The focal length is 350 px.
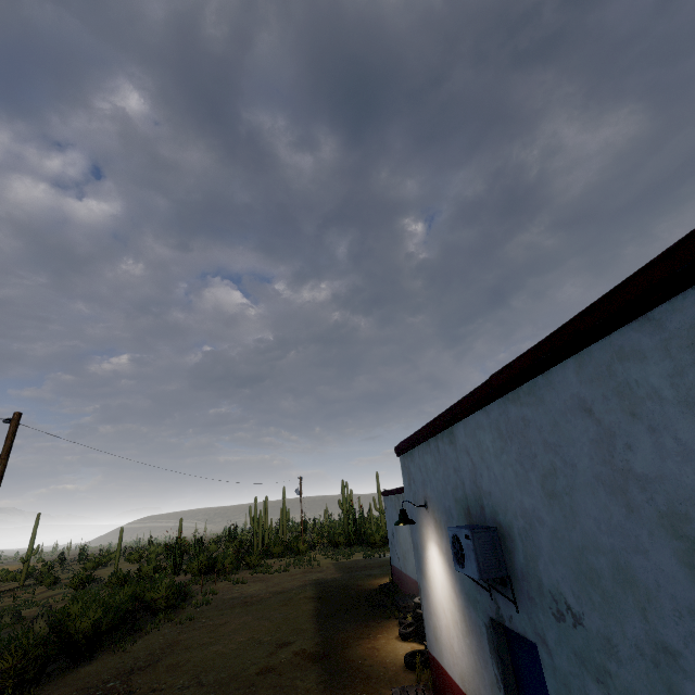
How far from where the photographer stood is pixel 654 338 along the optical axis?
2398 mm

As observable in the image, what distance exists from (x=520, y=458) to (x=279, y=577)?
27.2 meters

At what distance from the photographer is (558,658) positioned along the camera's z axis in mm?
3475

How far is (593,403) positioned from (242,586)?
85.8ft

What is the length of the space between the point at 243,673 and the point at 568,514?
10.3 meters

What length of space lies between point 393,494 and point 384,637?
625cm

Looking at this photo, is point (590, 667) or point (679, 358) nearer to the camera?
point (679, 358)

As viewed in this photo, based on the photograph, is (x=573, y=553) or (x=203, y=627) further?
(x=203, y=627)

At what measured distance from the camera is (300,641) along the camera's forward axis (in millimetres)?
10914

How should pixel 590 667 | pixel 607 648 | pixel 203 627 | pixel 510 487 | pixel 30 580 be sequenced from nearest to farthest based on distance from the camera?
pixel 607 648
pixel 590 667
pixel 510 487
pixel 203 627
pixel 30 580

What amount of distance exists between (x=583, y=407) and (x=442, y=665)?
667 centimetres

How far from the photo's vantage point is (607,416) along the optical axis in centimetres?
279

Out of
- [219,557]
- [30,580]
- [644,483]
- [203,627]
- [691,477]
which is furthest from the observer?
[30,580]

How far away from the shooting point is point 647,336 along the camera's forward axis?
2443 mm

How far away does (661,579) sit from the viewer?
242 cm

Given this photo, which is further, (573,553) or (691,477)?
(573,553)

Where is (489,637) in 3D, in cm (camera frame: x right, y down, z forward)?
(198, 405, 484)

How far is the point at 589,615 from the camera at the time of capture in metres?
3.07

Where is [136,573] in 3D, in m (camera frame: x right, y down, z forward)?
(-21.18, 22.70, 34.84)

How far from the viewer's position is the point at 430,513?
22.9ft

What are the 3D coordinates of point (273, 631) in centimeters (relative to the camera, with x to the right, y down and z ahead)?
(-262, 999, 1223)

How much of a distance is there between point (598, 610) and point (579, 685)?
0.92 m

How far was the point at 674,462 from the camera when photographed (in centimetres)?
230
